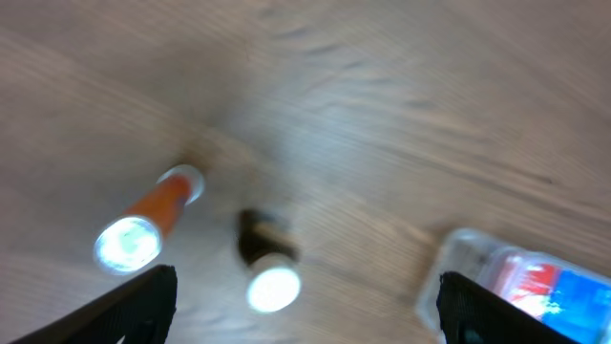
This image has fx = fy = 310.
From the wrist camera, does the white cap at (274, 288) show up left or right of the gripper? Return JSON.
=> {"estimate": "left"}
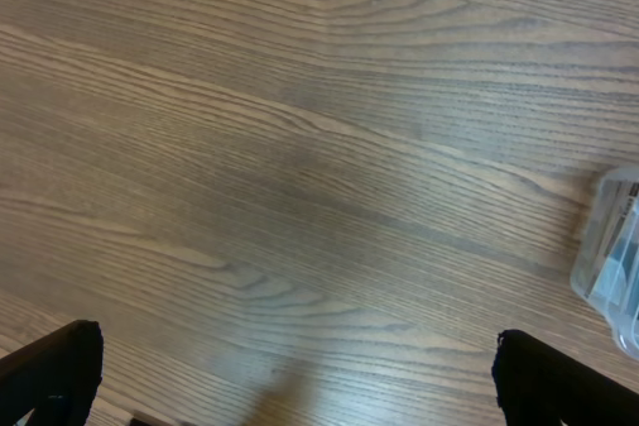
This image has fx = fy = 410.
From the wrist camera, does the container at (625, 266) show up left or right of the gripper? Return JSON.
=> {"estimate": "right"}
